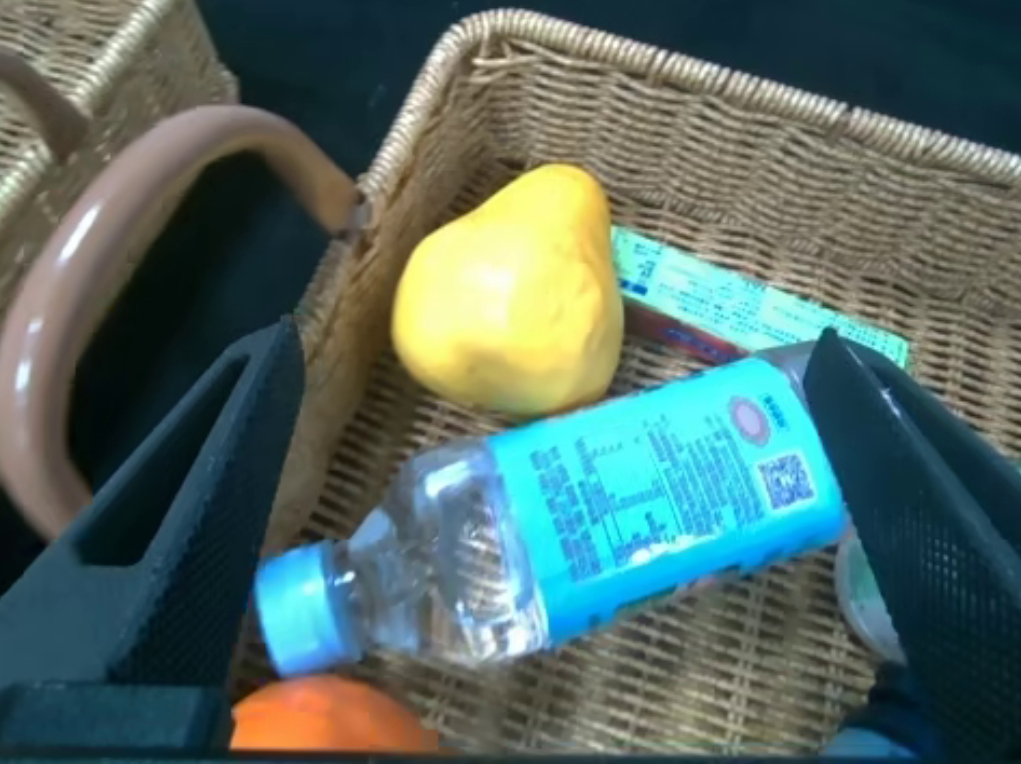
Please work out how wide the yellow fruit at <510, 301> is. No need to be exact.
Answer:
Best guess: 6 centimetres.
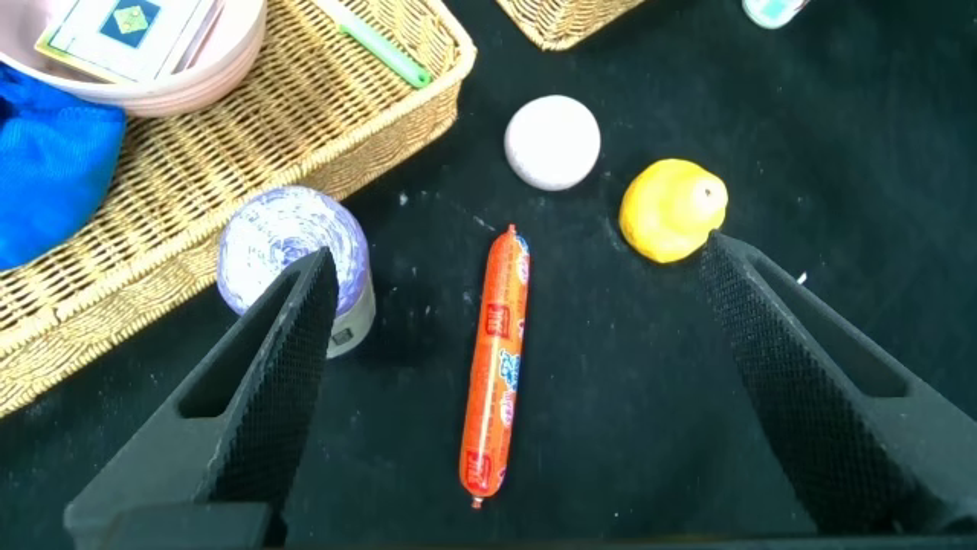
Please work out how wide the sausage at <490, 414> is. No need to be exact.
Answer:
Best guess: 3 centimetres.
